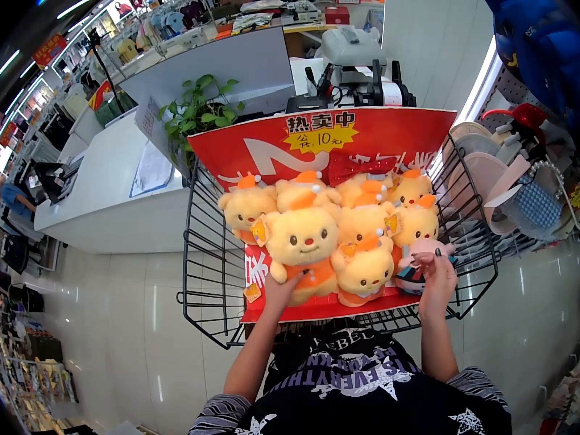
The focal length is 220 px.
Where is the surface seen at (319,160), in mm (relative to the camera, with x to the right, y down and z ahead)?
(78, -150, 574)

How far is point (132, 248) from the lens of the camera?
0.962 metres

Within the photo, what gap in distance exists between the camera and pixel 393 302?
56.4 centimetres

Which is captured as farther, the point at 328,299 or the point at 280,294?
the point at 328,299

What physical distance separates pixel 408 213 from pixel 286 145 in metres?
0.338

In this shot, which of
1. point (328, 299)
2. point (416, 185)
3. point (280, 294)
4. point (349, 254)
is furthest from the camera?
point (328, 299)

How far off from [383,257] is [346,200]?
0.166 meters

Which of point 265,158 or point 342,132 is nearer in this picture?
point 342,132

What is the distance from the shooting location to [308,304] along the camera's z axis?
0.602 metres

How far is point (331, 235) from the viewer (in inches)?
16.83

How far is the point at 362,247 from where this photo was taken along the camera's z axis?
18.82 inches

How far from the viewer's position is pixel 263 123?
1.280 ft

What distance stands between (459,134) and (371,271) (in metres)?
0.408

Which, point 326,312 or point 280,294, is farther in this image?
point 326,312

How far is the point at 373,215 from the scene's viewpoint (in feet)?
1.657

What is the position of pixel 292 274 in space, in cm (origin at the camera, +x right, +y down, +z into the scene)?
(0.4, 11.3, 43.0)

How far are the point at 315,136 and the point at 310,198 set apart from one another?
0.129 m

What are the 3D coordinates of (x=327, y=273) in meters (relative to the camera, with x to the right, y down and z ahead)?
(0.082, 0.123, 0.477)

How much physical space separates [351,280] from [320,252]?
10.8cm

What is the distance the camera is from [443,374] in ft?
0.814

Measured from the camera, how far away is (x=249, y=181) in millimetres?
541

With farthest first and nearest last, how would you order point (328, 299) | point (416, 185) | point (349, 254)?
point (328, 299), point (416, 185), point (349, 254)

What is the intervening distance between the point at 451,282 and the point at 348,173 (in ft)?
1.095
